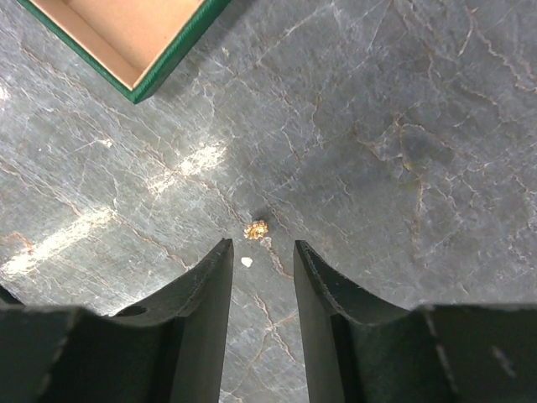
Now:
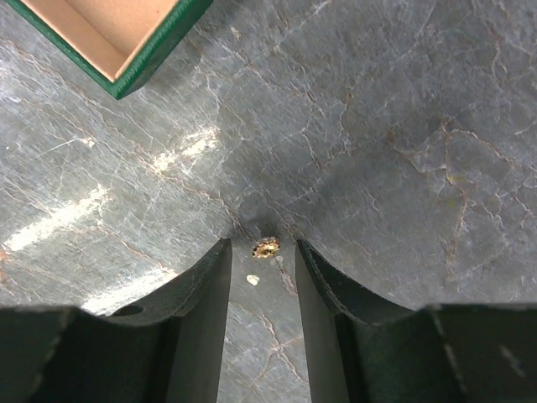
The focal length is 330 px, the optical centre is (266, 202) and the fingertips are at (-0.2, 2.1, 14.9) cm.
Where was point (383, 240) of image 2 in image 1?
[356, 221]
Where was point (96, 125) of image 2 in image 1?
[113, 128]
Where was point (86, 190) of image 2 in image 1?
[103, 184]
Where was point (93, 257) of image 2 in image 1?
[107, 245]
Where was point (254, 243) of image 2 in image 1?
[246, 227]
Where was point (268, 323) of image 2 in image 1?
[262, 303]
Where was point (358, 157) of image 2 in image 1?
[329, 149]
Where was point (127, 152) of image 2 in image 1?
[138, 150]
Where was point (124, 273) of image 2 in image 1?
[134, 259]
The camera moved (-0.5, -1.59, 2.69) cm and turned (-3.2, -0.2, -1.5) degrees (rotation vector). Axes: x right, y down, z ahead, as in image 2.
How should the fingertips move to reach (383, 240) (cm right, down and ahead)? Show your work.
In image 1: (356, 221)
Lens distortion: small
Corrected for the turn = (356, 221) rotated by (3.2, 0.2, 1.5) degrees = (357, 205)
Disparity in y = 205 - 240 = -35 px
Pixels from centre = 205 - 202 = 3 px
Depth = (focal length · move down - pixels from centre · move ahead) / disparity = (330 · (-1.59) - 3 · 2.69) / (-35) = (-524.7 - 8.07) / (-35) = -532.77 / (-35) = 15.2 cm
Right of the camera = (x - centre x) · depth / focal length = (383 - 266) · 15.2 / 330 = 5.4 cm
Down from the camera = (y - centre y) · depth / focal length = (240 - 202) · 15.2 / 330 = 1.8 cm
Offset = (right, down, depth) - fingertips = (5.4, 1.8, 15.2) - (-0.2, 2.1, 14.9) = (5.6, -0.3, 0.3) cm
Between the fingers? no
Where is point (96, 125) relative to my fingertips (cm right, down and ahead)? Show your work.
In image 1: (113, 128)
Lens distortion: small
Corrected for the turn = (113, 128) rotated by (3.2, 0.2, 1.5) degrees = (114, 104)
Disparity in y = 104 - 125 = -21 px
Pixels from centre = 104 - 202 = -98 px
Depth = (focal length · move down - pixels from centre · move ahead) / disparity = (330 · (-1.59) - (-98) · 2.69) / (-21) = (-524.7 - (-263.62)) / (-21) = -261.08 / (-21) = 12.4 cm
Right of the camera = (x - centre x) · depth / focal length = (96 - 266) · 12.4 / 330 = -6.4 cm
Down from the camera = (y - centre y) · depth / focal length = (125 - 202) · 12.4 / 330 = -2.9 cm
Offset = (right, down, depth) - fingertips = (-6.4, -2.9, 12.4) - (-0.2, 2.1, 14.9) = (-6.2, -5.0, -2.5) cm
Between the fingers? no
